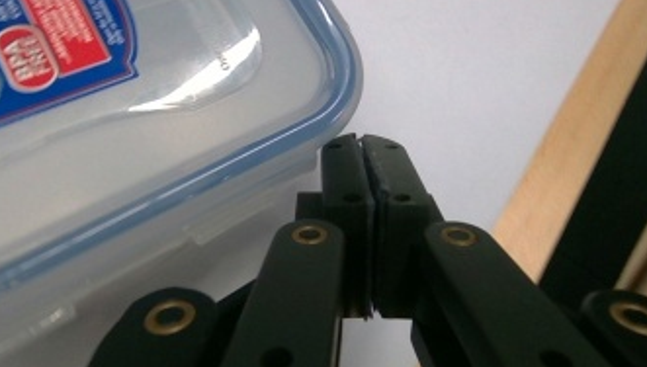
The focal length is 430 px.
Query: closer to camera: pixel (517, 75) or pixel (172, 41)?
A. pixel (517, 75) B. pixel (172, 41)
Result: B
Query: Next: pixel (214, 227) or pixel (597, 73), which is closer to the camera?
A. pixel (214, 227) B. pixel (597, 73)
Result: A
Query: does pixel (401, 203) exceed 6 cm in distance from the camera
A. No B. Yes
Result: B
